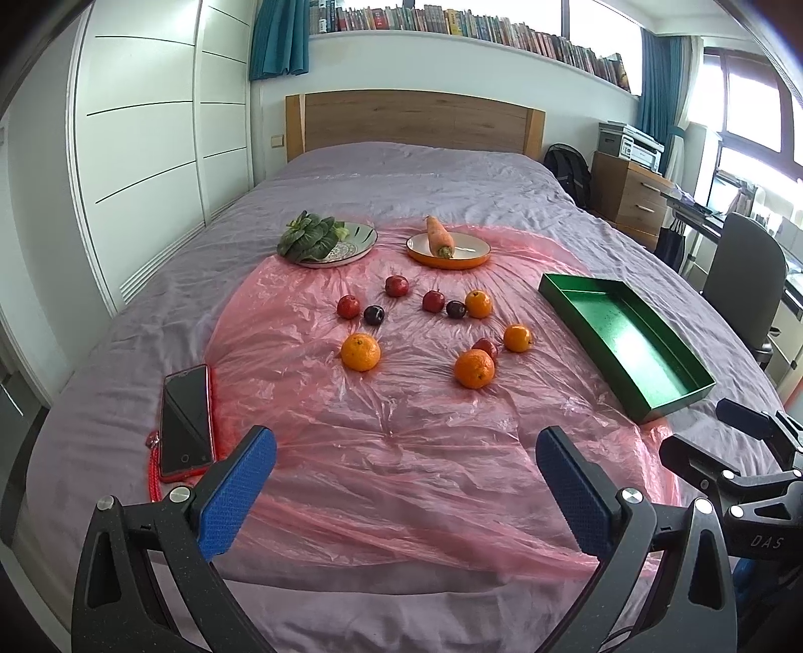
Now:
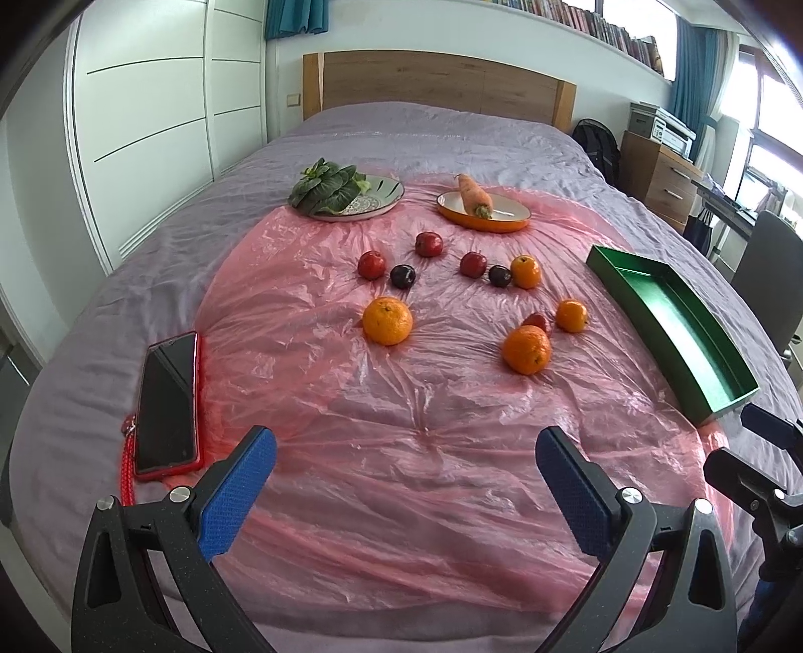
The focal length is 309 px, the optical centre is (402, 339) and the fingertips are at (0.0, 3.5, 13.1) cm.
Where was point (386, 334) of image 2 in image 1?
[359, 363]
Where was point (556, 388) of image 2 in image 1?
[499, 398]
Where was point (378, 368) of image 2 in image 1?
[353, 388]
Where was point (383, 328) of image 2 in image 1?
[356, 358]
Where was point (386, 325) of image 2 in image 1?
[358, 355]
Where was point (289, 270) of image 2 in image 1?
[281, 313]
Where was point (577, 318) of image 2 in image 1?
[522, 340]
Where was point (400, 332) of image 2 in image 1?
[370, 360]
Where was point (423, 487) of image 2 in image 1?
[387, 473]
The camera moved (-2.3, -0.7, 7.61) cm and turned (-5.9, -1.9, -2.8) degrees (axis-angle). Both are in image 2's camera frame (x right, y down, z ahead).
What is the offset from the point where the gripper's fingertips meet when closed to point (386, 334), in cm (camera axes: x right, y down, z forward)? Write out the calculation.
In image 1: (359, 363)
Lens distortion: small
With the camera's turn undone = (359, 363) rotated by (5.9, 1.9, 2.8) degrees = (369, 329)
Disparity in x = 369 − 386 = -17 px
Pixels from centre = 369 − 402 = -33 px
Depth = (focal length × move right − pixels from centre × move ahead) / disparity = (309 × (-2.3) − (-33) × 7.61) / (-17) = (-710.7 − (-251.13)) / (-17) = -459.57 / (-17) = 27.0 cm
Right of the camera = (x − centre x) × depth / focal length = (386 − 402) × 27.0 / 309 = -1.4 cm
Down from the camera = (y − centre y) × depth / focal length = (334 − 339) × 27.0 / 309 = -0.4 cm
From the fingertips = (right, down, depth) − fingertips = (-1.4, -0.4, 27.0) − (0.0, 3.5, 13.1) = (-1.4, -3.9, 13.9) cm
Would the fingertips close on that exact spot? no
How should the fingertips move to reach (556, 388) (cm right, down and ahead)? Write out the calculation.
In image 1: (499, 398)
Lens distortion: too large to triangulate
Depth ≈ 24.4 cm
Right of the camera ≈ 13.4 cm
Down from the camera ≈ 4.3 cm
From the fingertips = (right, down, depth) − fingertips = (13.4, 4.3, 24.4) − (0.0, 3.5, 13.1) = (13.4, 0.8, 11.3) cm
Would the fingertips close on that exact spot? no
